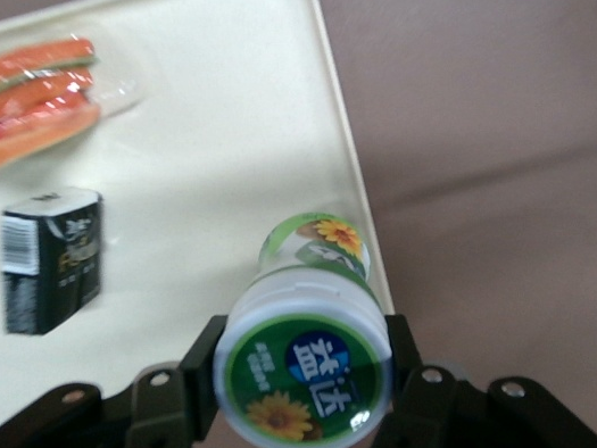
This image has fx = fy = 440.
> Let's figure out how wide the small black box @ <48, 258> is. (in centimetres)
5.8 cm
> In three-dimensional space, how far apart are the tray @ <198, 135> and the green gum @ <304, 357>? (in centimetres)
18.8 cm
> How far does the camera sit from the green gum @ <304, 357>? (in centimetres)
12.4 cm
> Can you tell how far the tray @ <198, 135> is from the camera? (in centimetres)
27.5 cm
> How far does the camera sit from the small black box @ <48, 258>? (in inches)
9.4 in
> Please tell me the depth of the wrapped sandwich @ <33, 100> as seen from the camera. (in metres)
0.226 m
